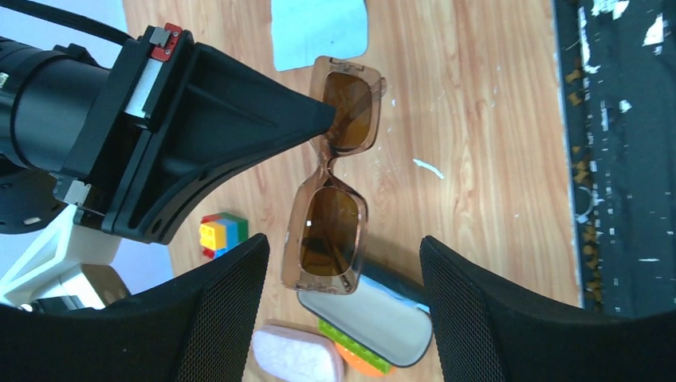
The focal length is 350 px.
Is distance camera to the surface at <453, 241> smaller than 16 centimeters?
=> no
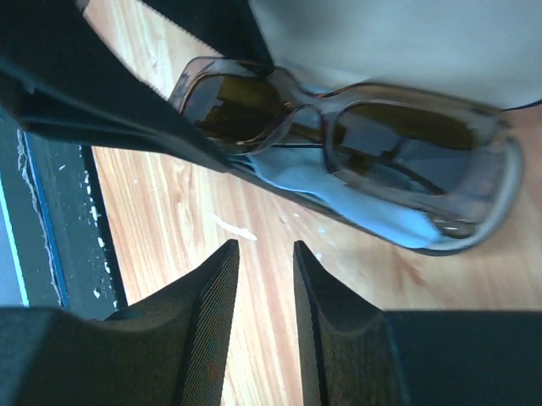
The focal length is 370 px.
Is distance camera to the surface at <145, 144> smaller than 7 centimeters?
=> no
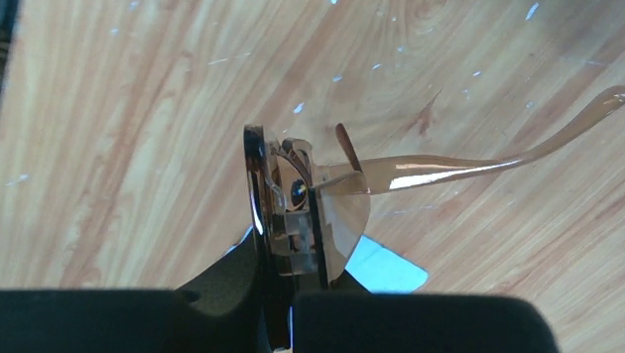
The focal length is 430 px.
Is distance camera to the surface at <238, 340> smaller than 2.3 centimeters?
=> no
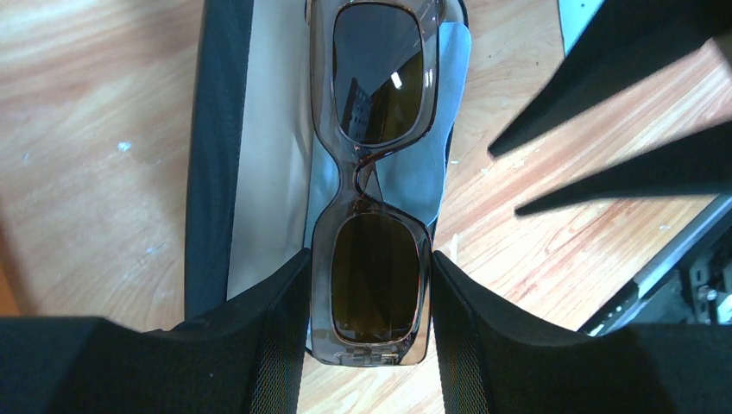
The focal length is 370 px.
Is distance camera to the surface at <299, 104> smaller than 9 centimeters?
=> no
